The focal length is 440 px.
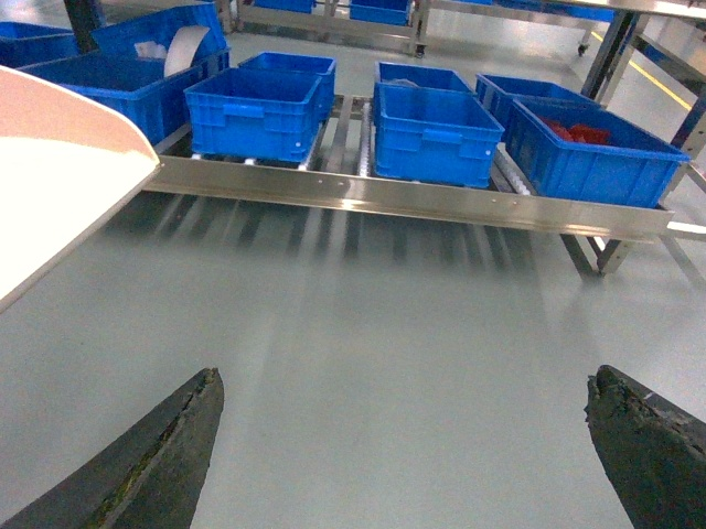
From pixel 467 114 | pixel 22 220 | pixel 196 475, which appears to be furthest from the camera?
pixel 467 114

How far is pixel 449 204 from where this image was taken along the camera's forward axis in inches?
47.63

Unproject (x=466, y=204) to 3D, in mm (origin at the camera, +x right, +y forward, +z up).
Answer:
(289, 1208, 189)

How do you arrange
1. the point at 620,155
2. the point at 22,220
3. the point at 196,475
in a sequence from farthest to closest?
the point at 620,155
the point at 22,220
the point at 196,475

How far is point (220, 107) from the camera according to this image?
1.165 metres

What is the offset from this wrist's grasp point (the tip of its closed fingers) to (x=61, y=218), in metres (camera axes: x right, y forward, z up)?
(-0.190, 0.166, 0.056)

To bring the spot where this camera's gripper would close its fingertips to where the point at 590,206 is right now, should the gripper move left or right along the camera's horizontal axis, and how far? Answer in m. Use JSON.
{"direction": "right", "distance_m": 0.621}

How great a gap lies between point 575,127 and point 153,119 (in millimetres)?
1312

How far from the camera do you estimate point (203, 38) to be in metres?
1.543

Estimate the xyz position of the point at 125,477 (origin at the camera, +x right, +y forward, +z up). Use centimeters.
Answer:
(-3.6, 6.7, -3.1)

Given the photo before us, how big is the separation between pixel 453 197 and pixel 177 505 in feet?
3.869

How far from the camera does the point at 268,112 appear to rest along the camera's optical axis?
3.833 feet

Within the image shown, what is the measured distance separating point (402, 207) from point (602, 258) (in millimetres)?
826

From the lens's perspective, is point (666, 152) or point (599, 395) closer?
point (599, 395)

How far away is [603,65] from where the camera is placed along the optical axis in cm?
167.4

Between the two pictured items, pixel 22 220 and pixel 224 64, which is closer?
pixel 22 220

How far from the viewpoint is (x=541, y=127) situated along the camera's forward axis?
125.5cm

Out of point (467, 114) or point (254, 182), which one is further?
point (467, 114)

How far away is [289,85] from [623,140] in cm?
112.2

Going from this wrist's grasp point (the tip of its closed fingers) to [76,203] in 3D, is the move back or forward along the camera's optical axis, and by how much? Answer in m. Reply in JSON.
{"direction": "forward", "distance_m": 0.175}

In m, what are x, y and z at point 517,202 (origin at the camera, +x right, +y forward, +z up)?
(0.428, 1.199, 0.194)

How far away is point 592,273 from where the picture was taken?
1535 mm

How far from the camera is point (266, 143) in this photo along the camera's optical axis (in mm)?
1222

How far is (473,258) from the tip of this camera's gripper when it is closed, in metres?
1.495

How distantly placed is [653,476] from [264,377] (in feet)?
3.636

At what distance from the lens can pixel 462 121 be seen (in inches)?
60.36

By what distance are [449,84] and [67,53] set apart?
5.025 feet
